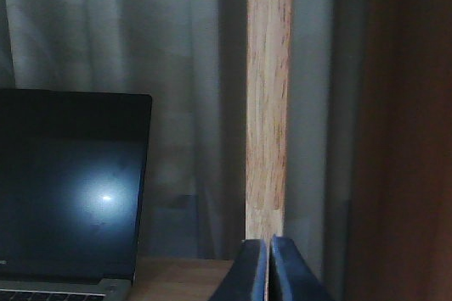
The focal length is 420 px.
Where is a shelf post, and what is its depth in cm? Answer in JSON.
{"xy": [267, 102], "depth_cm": 21.3}
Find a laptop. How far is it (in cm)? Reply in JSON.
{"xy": [64, 195], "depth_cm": 49.0}
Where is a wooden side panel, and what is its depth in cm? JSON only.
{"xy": [437, 162], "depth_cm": 40.0}
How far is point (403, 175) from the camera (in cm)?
49.1
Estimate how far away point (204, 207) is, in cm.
62.6
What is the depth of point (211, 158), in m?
0.613
